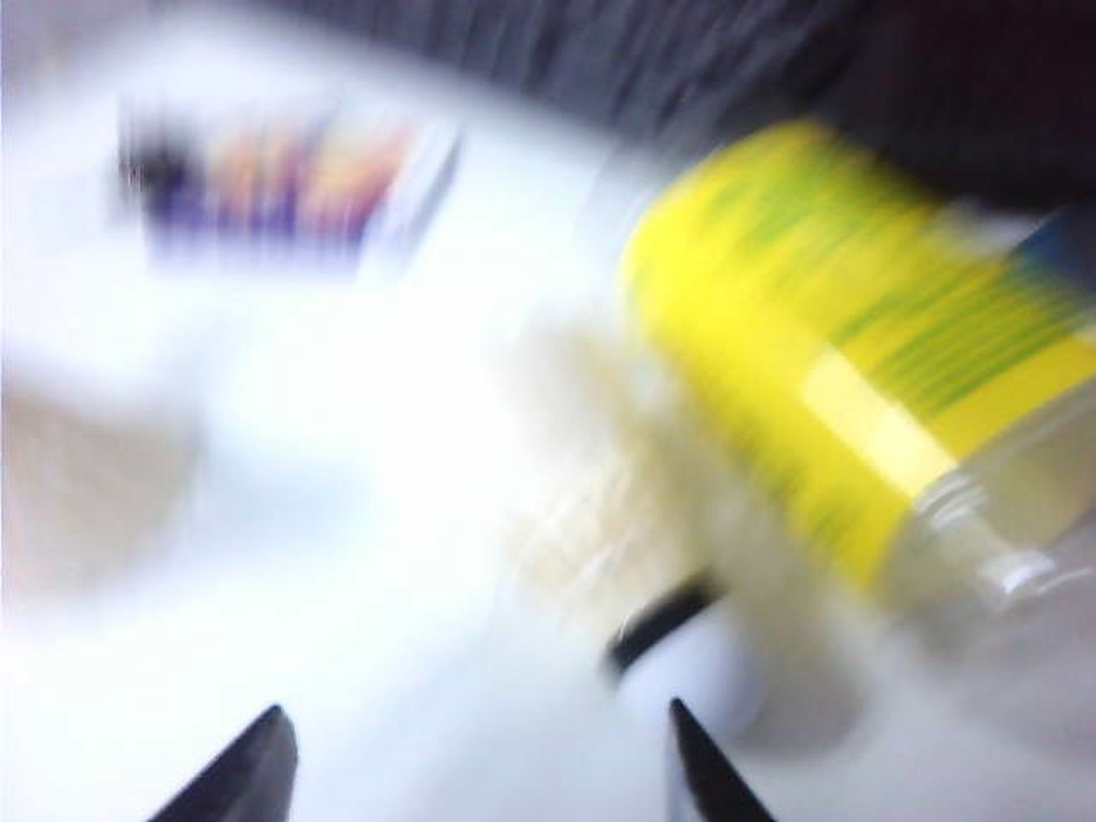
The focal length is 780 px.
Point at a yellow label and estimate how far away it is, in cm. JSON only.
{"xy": [853, 350], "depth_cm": 13.2}
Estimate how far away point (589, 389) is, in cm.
21.5
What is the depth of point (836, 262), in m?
0.14
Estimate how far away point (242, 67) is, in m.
0.41
